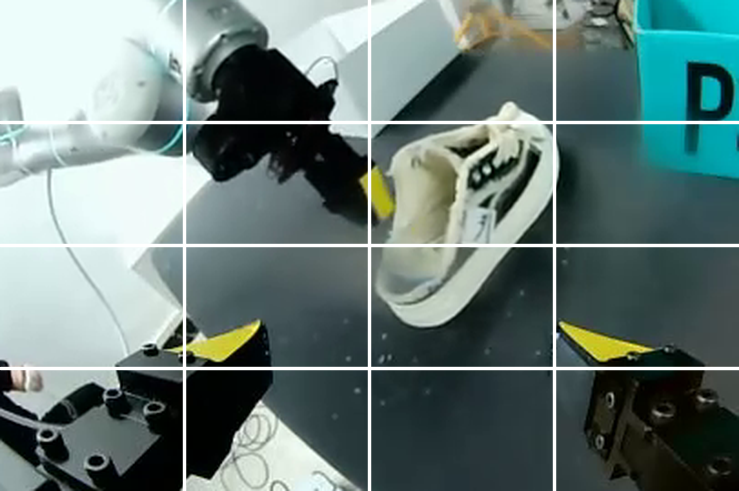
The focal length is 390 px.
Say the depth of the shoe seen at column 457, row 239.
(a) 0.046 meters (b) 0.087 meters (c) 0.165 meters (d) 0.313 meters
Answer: (d)
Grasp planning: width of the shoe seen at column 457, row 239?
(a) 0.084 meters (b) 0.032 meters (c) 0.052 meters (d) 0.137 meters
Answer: (d)
